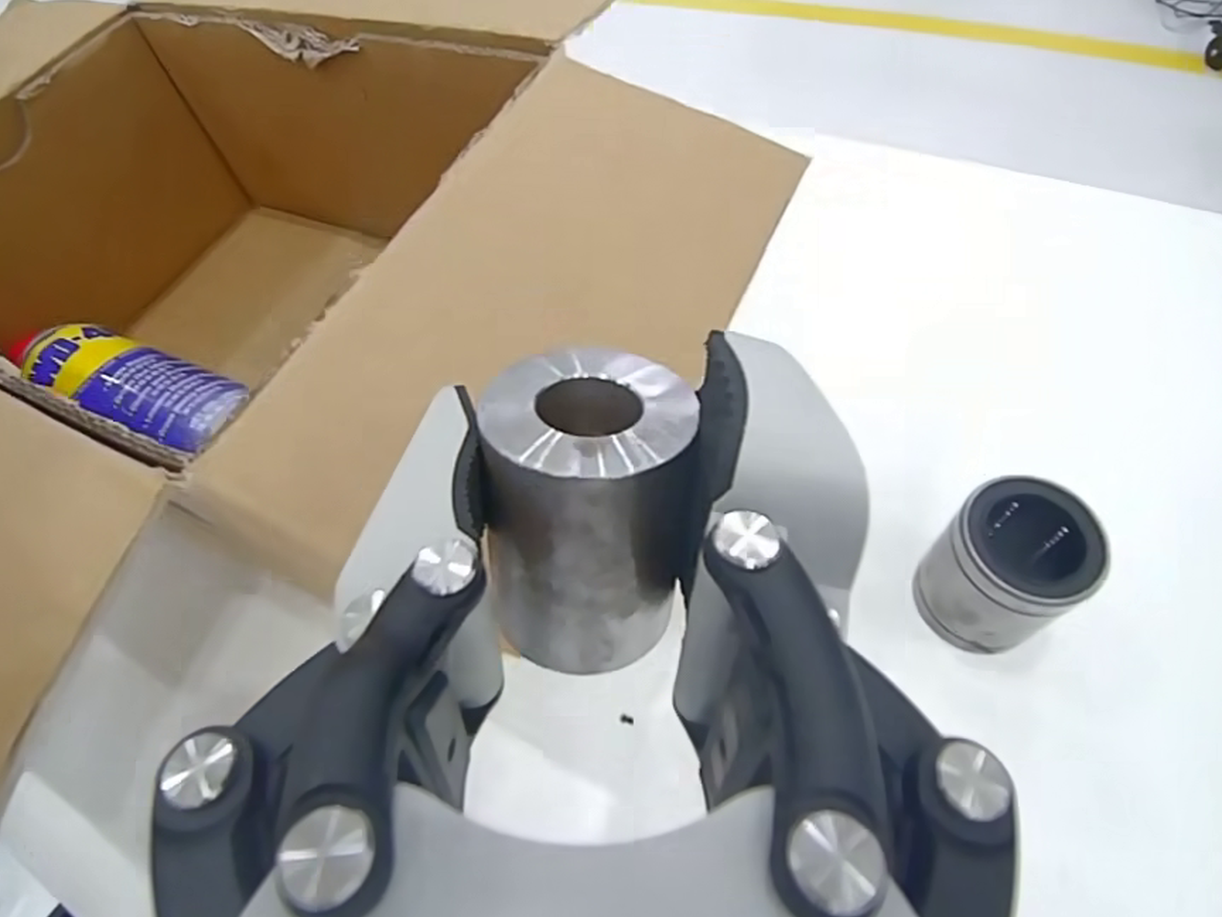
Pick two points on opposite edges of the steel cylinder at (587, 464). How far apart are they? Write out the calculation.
True size ~ 6.0 cm
Edges: (587, 348), (587, 672)
Size in the image = 672 - 348 = 324 px
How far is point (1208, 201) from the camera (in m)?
1.234
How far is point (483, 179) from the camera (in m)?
0.255
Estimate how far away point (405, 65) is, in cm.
34.0
